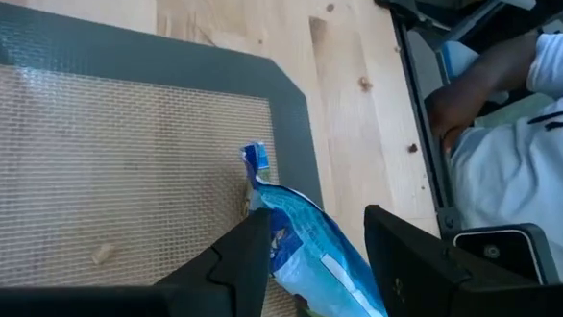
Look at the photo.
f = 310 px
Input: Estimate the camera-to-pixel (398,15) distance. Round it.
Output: ~0.27m.
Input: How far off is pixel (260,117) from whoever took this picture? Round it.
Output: ~0.17m.
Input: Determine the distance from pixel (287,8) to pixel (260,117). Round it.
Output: ~0.08m.
